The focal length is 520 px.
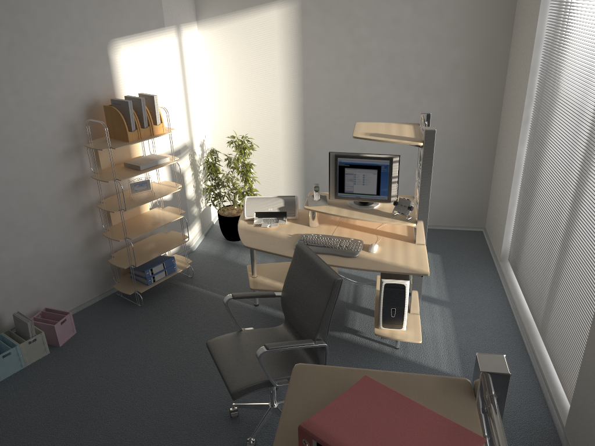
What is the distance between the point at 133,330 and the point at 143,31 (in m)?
2.43

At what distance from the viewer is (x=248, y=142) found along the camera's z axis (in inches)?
219

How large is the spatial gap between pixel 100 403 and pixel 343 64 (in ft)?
12.0

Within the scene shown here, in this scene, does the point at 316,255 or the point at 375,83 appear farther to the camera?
the point at 375,83

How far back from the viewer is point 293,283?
3.02 m

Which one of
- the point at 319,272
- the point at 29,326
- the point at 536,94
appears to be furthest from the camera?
the point at 536,94

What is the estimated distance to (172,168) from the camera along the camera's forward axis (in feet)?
15.8

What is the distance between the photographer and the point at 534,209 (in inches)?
157

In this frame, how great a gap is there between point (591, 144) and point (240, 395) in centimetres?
241

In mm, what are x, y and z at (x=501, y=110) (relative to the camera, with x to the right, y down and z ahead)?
(1979, -1095, 4992)

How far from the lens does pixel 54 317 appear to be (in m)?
3.97

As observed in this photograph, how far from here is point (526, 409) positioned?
3201 millimetres

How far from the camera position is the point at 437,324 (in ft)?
13.2

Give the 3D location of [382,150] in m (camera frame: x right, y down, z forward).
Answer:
(0.88, -0.75, 5.35)

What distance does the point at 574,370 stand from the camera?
305cm

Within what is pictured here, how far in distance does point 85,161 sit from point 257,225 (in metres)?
1.45

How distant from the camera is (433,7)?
4.72 m

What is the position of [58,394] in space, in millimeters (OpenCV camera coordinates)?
(-1588, 1139, 3431)

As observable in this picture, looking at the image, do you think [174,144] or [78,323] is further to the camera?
[174,144]

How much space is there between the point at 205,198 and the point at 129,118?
1.80m

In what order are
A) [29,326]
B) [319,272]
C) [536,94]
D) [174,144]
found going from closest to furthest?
[319,272]
[29,326]
[536,94]
[174,144]

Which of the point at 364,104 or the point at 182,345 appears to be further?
the point at 364,104

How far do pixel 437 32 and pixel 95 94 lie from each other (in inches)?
121
